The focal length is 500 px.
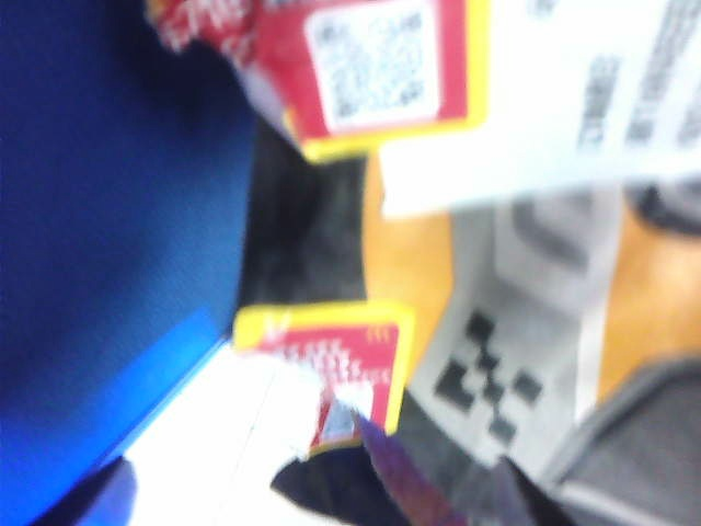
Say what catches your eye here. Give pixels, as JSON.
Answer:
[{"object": "white receipt", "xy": [570, 99]}]

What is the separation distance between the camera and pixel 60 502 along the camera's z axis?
3.15 inches
